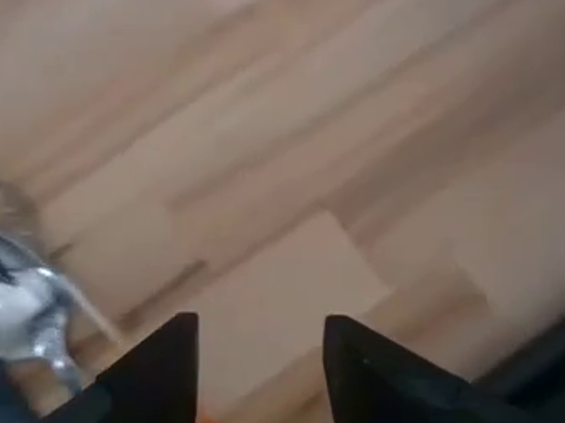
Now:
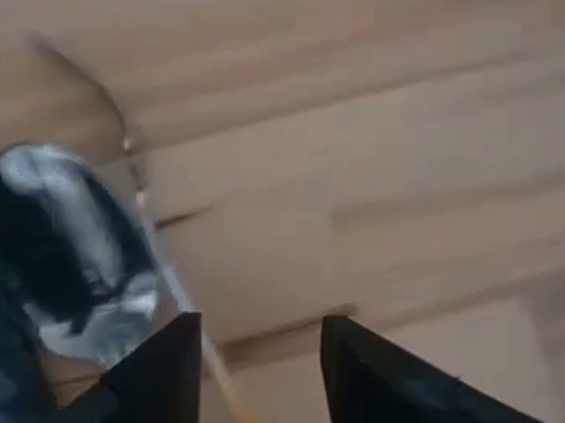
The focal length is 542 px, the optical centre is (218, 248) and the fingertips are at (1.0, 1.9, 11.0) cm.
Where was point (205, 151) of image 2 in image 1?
[72, 197]
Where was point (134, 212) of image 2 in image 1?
[36, 253]
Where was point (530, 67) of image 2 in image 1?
[277, 52]
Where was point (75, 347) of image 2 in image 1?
[21, 352]
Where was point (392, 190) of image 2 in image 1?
[205, 173]
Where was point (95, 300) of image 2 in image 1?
[25, 317]
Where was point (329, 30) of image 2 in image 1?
[131, 87]
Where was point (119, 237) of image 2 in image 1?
[29, 272]
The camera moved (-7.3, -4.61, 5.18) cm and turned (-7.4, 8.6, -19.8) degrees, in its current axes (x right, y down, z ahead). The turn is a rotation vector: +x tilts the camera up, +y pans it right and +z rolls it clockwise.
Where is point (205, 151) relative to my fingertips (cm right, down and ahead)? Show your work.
Same point in image 1: (72, 197)
Lens distortion: small
Without the rotation = (72, 197) rotated by (7.4, -8.6, 19.8) degrees = (18, 56)
Parallax in x = 18 - 205 = -187 px
Pixels from centre = 18 - 218 = -200 px
Depth = (focal length · move right - pixels from centre · move ahead) / parallax = (542 · (-7.3) - (-200) · 5.18) / (-187) = (-3956.6 - (-1036)) / (-187) = -2920.6 / (-187) = 15.6 cm
Right of the camera = (x - centre x) · depth / focal length = (205 - 218) · 15.6 / 542 = -0.4 cm
Down from the camera = (y - centre y) · depth / focal length = (151 - 248) · 15.6 / 542 = -2.8 cm
From the fingertips = (right, down, depth) - fingertips = (-0.4, -2.8, 15.6) - (1.0, 1.9, 11.0) = (-1.4, -4.7, 4.6) cm
Between the fingers? no
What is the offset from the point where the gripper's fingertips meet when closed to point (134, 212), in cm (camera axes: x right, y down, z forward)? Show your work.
Same point in image 1: (36, 253)
Lens distortion: small
Without the rotation = (36, 253) rotated by (7.4, -8.6, 19.8) degrees = (-40, 100)
Parallax in x = -40 - 134 = -174 px
Pixels from centre = -40 - 218 = -258 px
Depth = (focal length · move right - pixels from centre · move ahead) / parallax = (542 · (-7.3) - (-258) · 5.18) / (-174) = (-3956.6 - (-1336.44)) / (-174) = -2620.16 / (-174) = 15.1 cm
Right of the camera = (x - centre x) · depth / focal length = (134 - 218) · 15.1 / 542 = -2.3 cm
Down from the camera = (y - centre y) · depth / focal length = (212 - 248) · 15.1 / 542 = -1.0 cm
From the fingertips = (right, down, depth) - fingertips = (-2.3, -1.0, 15.1) - (1.0, 1.9, 11.0) = (-3.3, -2.9, 4.1) cm
Between the fingers? no
